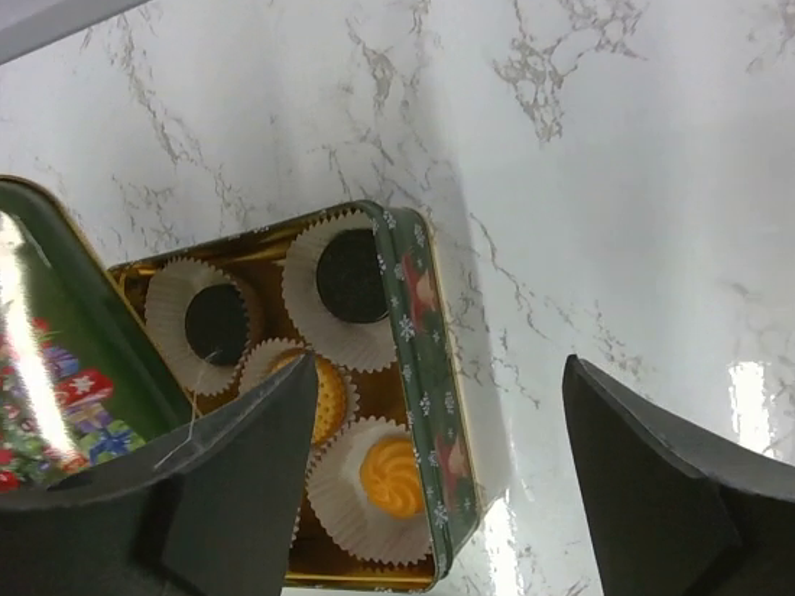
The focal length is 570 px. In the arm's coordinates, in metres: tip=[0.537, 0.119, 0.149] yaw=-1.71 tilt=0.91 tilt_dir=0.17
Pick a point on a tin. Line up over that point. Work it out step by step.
Tin: pixel (428, 381)
Where the gripper would land: (538, 335)
Error right in the picture ≈ -0.042 m
Error up in the picture ≈ -0.018 m
Picture right, in the arm's axes = (cos(yaw), sin(yaw)) = (cos(-1.71), sin(-1.71)) = (-0.139, -0.990)
Picture up, in the arm's axes = (-sin(yaw), cos(yaw)) = (0.990, -0.139)
Move = error right × picture right + error up × picture up = -0.042 × (-0.139, -0.990) + (-0.018) × (0.990, -0.139) = (-0.012, 0.044) m
Target = tip + move = (0.537, 0.119) + (-0.012, 0.044) = (0.525, 0.163) m
Distance to move = √((-0.012)² + 0.044²) = 0.046 m
Lined up already (within 0.02 m)? 0.046 ≥ 0.02, so no
